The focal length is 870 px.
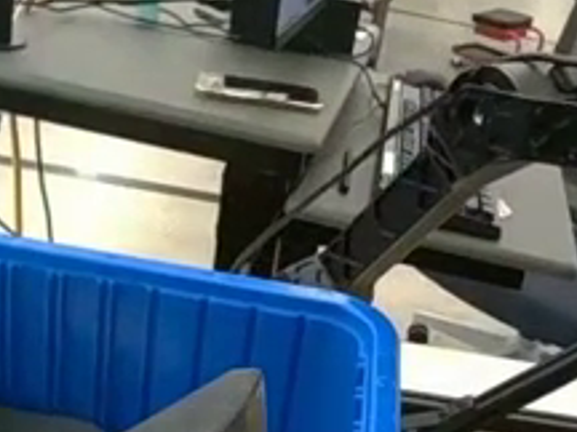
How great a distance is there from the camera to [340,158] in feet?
3.58

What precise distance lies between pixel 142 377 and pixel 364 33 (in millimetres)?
826

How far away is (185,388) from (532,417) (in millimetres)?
335

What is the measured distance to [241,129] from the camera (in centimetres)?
97.3

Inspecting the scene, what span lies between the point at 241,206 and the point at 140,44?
27.9 centimetres

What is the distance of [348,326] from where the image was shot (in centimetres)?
54.0

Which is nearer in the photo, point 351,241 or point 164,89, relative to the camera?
point 351,241

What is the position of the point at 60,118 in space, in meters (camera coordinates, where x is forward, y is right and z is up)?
(1.019, -0.252, 0.108)

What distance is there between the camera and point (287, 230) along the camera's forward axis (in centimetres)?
100.1

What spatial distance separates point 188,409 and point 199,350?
19.14 inches

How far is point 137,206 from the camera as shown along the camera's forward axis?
9.377ft

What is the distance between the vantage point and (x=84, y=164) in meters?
3.06

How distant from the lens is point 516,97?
481mm

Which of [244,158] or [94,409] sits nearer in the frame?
[94,409]

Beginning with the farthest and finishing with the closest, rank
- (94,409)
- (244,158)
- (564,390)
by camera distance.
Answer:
(244,158) > (564,390) > (94,409)

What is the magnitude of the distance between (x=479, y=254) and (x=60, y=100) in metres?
0.49

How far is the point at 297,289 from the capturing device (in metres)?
0.56

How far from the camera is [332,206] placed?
0.99 metres

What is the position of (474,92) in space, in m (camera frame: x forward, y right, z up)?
(0.503, 0.110, 0.073)

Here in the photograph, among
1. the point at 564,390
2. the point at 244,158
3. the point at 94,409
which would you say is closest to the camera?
the point at 94,409

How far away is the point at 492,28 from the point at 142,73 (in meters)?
3.29

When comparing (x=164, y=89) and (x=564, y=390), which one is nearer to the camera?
(x=564, y=390)

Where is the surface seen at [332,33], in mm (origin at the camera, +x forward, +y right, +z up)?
(1255, 67, 261)
